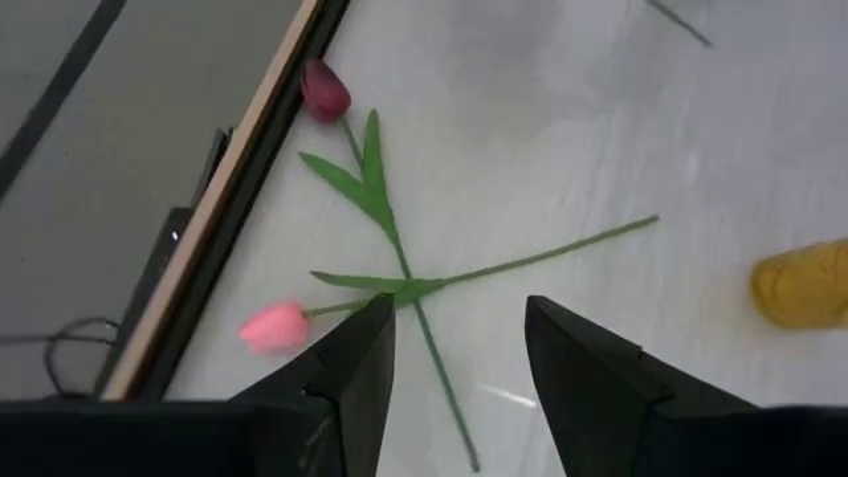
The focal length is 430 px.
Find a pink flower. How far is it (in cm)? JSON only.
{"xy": [276, 325], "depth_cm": 29.8}
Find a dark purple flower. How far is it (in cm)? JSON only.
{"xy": [325, 90], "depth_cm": 33.7}
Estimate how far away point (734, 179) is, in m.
0.374
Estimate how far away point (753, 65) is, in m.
0.404
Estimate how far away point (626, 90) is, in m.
0.391
